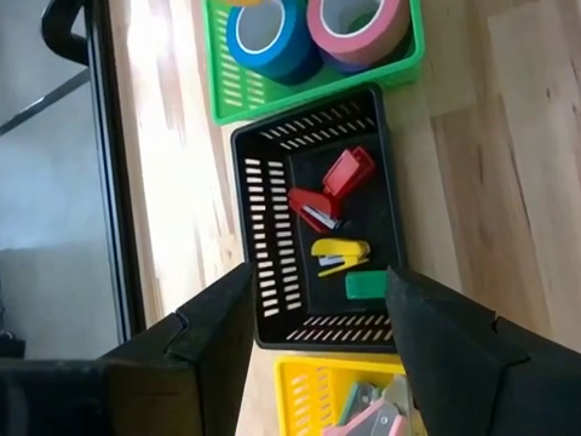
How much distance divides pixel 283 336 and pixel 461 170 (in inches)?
6.32

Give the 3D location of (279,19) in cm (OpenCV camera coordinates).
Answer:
(-0.8, -13.4, 26.5)

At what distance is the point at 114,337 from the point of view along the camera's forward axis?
69.85 inches

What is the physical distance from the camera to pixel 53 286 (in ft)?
6.68

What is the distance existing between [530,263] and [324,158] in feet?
0.50

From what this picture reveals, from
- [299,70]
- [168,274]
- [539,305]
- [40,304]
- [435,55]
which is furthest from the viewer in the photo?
[40,304]

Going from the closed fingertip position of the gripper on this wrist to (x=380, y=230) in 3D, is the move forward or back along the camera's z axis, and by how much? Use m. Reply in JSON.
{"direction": "forward", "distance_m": 0.166}

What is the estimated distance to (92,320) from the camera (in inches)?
73.33

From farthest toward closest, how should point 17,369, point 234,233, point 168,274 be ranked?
1. point 168,274
2. point 234,233
3. point 17,369

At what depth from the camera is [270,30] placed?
266 mm

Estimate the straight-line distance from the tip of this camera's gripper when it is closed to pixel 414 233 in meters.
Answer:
0.17

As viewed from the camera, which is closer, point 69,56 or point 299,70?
point 299,70

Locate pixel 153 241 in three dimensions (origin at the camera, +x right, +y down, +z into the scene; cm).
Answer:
(-14.3, 2.5, 40.7)

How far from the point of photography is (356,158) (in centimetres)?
26.9

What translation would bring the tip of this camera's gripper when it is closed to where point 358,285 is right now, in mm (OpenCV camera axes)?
(36, 24, 149)

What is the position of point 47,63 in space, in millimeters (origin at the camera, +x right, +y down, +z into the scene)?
(-1285, -817, 2049)

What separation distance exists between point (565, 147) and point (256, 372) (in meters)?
0.28

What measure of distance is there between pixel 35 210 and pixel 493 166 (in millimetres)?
2421

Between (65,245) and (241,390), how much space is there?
2.19 m

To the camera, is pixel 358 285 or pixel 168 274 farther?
pixel 168 274

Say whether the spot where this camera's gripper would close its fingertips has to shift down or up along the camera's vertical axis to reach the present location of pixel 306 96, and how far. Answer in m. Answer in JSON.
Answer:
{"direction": "up", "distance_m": 0.095}

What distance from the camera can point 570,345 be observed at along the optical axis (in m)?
0.22

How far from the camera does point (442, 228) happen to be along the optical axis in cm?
25.5

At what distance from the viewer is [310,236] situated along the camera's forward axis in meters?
0.30

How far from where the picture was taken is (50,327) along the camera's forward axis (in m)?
2.06

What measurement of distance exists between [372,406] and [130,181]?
33.1cm
